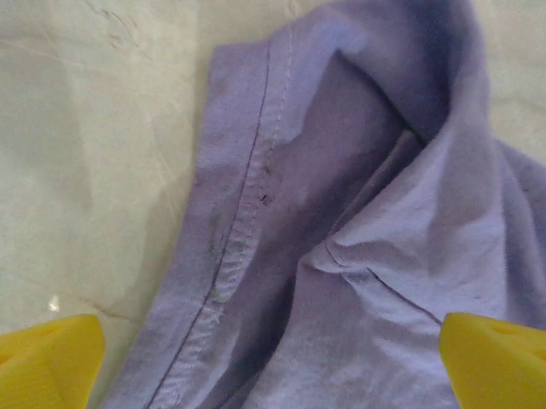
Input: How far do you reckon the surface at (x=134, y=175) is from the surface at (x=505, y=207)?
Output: The direct distance between the surface at (x=134, y=175) and the surface at (x=505, y=207) works out to 0.127 meters.
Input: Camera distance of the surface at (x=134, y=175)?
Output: Looking through the camera, the surface at (x=134, y=175) is about 0.099 meters away.
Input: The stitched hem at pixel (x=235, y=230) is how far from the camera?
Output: The camera depth at the stitched hem at pixel (x=235, y=230) is 0.105 meters.
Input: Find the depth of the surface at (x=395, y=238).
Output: The surface at (x=395, y=238) sits 0.104 meters from the camera.
